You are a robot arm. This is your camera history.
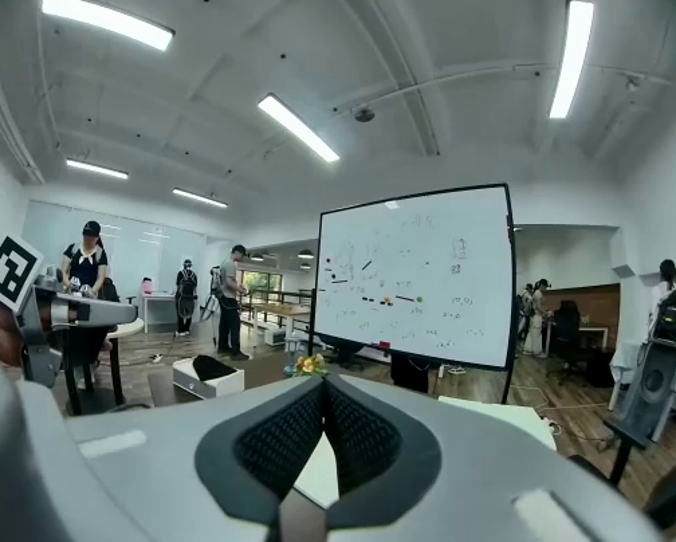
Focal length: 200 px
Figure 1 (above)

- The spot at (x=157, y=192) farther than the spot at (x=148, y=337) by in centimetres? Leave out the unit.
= 96
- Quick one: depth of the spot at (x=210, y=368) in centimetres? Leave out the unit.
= 60
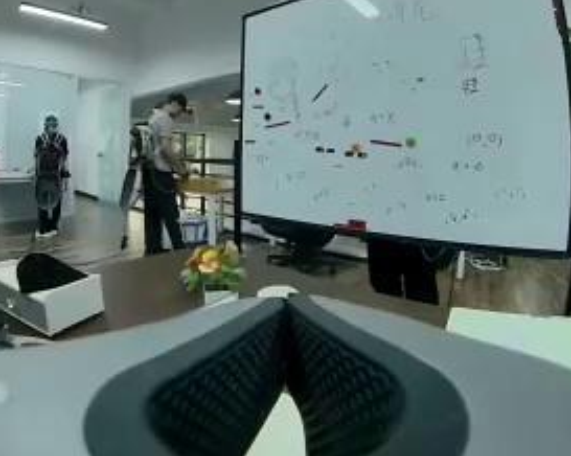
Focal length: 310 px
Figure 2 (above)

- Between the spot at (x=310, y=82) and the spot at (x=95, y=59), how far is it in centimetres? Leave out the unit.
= 521
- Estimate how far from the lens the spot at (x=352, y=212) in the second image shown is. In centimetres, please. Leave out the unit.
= 106
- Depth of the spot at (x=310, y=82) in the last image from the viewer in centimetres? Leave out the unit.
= 105
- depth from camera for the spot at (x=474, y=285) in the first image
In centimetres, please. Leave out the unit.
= 88
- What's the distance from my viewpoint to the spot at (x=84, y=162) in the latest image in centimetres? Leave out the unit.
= 533
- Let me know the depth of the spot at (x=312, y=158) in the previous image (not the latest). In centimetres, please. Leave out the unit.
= 368
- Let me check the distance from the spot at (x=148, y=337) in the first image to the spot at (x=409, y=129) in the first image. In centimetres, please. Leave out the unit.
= 564
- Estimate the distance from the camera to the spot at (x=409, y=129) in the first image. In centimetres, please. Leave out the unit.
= 266
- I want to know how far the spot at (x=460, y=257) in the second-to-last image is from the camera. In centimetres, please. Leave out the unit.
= 94
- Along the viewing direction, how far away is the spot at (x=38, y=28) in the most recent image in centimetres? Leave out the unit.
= 352
